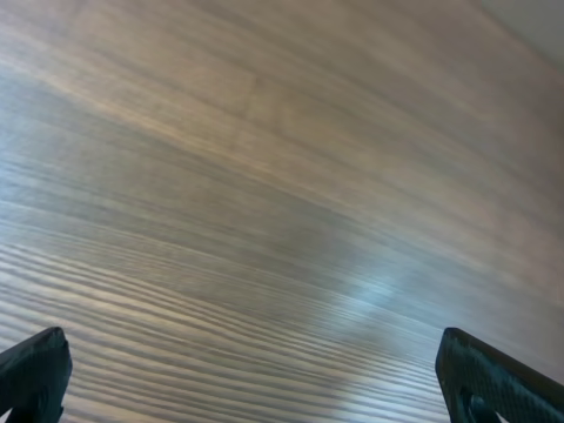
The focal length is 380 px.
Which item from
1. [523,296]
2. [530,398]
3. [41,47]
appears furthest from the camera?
[523,296]

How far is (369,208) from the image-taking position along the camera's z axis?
1.363 feet

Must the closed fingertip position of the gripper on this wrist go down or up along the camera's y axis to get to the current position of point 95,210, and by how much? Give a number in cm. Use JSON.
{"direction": "up", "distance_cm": 3.4}

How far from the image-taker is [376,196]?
0.423 metres

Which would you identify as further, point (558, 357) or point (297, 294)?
point (558, 357)

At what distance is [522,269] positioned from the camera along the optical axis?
1.690ft

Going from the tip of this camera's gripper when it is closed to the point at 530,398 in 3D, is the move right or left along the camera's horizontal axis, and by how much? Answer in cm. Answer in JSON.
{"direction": "right", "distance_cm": 5.0}

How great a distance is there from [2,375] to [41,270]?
23.4cm

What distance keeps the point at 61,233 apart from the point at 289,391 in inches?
9.17

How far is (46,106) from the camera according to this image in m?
0.285

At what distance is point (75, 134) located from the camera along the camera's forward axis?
29.2cm

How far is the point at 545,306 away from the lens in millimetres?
525

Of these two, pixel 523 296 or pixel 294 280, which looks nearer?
pixel 294 280

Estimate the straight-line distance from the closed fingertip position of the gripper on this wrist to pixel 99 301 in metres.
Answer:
0.230

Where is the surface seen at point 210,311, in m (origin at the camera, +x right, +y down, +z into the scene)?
(-0.060, 0.085, 0.318)

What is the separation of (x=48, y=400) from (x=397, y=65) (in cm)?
49.0

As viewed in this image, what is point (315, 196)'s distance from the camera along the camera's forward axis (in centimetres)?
38.6

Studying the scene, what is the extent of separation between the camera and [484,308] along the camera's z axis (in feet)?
1.543

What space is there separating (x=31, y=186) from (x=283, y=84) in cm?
25.0

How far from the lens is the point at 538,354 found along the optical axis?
0.500 m

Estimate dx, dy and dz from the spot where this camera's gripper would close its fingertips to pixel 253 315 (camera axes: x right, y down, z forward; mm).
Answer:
(-19, 58, 240)

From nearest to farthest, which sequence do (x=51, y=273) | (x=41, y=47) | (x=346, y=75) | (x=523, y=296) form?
(x=51, y=273)
(x=41, y=47)
(x=346, y=75)
(x=523, y=296)

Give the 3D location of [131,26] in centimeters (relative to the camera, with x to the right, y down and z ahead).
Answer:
(-13.4, -16.4, 32.8)

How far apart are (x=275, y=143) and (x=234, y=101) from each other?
56mm

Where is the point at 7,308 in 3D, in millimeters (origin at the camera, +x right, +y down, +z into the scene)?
(-192, 68, 252)

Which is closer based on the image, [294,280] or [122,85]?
[122,85]

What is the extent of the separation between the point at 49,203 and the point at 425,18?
0.502 m
